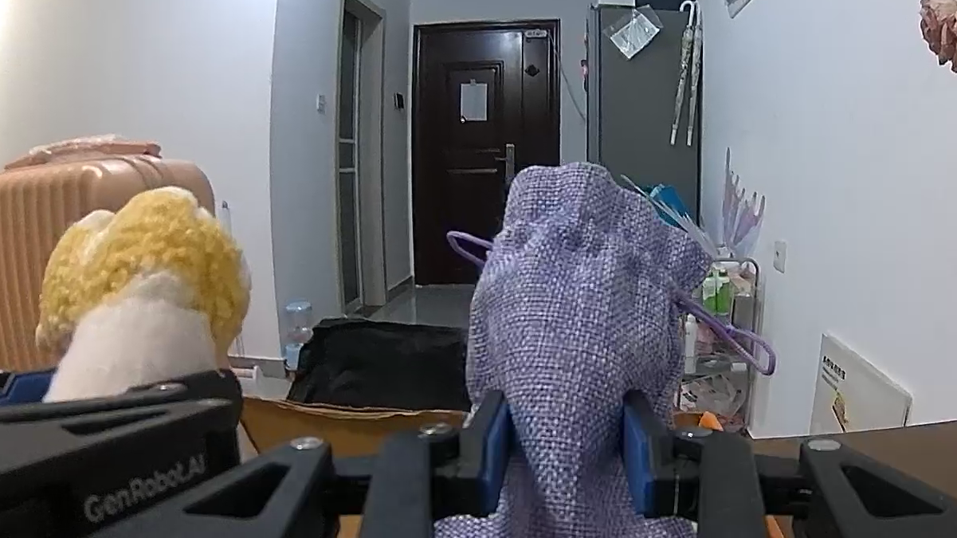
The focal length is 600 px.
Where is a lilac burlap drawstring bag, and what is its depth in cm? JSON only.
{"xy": [574, 317], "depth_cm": 15.1}
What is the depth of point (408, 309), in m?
4.108
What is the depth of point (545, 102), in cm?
448.3
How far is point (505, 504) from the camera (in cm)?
13.1
